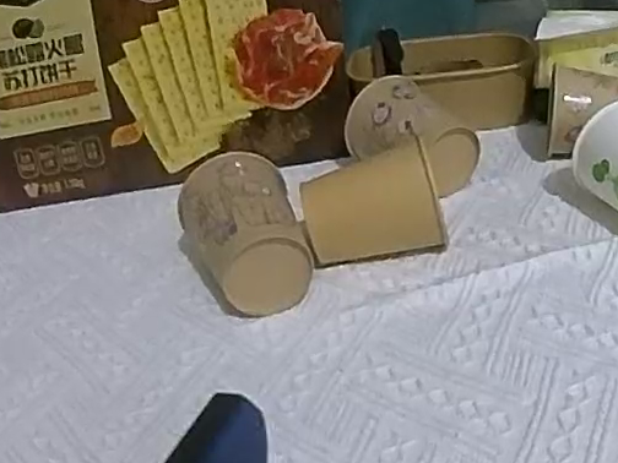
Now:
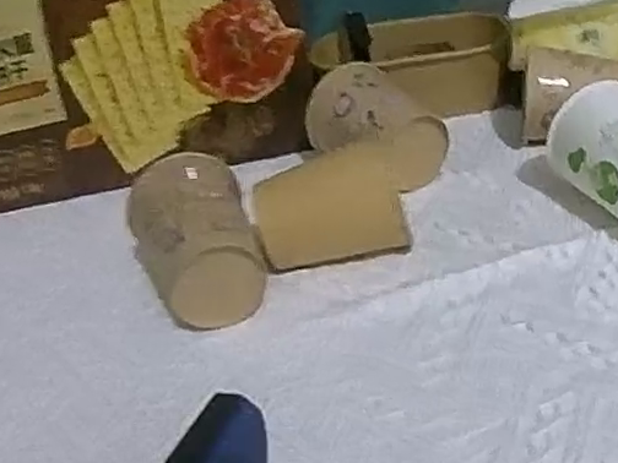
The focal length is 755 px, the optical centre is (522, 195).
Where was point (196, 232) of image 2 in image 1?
[248, 223]
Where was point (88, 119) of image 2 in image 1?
[134, 118]
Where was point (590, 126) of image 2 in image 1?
[614, 140]
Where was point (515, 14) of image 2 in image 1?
[542, 35]
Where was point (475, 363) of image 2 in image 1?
[508, 349]
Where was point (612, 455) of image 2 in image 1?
out of view
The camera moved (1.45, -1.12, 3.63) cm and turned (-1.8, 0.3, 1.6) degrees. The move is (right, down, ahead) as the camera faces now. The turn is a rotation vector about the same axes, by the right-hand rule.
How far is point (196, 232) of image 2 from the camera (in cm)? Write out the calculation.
Match in image 1: (248, 223)
Lens distortion: too large to triangulate
Estimated depth ~ 35.9 cm
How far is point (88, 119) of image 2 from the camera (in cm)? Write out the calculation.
Match in image 1: (134, 118)
Lens distortion: too large to triangulate
Estimated depth ~ 50.2 cm
